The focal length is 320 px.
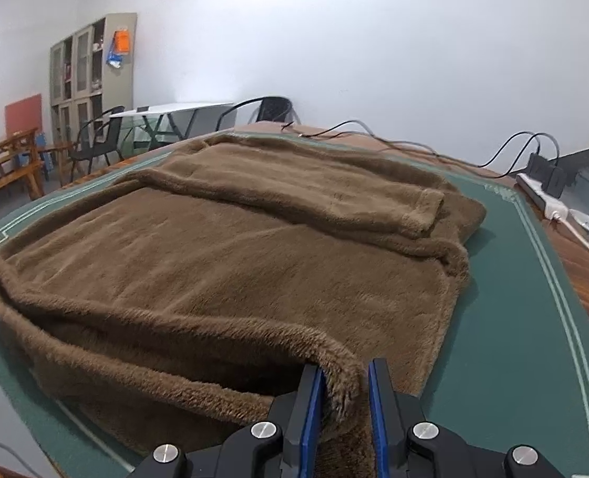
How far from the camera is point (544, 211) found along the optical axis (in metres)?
0.51

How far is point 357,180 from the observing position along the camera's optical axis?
0.40m

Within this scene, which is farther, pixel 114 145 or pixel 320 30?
pixel 114 145

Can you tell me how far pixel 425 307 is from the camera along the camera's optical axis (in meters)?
0.23

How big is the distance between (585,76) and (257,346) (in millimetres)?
2471

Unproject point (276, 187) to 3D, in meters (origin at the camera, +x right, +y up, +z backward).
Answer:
(-0.022, 0.060, -0.373)

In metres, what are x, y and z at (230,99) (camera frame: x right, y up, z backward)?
(-0.583, 1.203, -2.575)

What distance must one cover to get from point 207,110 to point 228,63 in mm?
448

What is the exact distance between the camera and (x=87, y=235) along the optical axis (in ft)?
1.04

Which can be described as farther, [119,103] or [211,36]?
[119,103]

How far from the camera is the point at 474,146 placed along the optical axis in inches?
73.78

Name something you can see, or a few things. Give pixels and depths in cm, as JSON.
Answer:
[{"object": "green table", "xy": [517, 335], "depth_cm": 21.5}, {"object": "brown fleece garment", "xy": [238, 262], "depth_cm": 26.9}]

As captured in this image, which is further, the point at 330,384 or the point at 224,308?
the point at 224,308

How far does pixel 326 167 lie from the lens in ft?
1.49

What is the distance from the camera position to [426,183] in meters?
0.45

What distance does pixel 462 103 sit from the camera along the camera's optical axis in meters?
1.80

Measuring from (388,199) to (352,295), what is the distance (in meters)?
0.16

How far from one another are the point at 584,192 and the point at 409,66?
1416mm
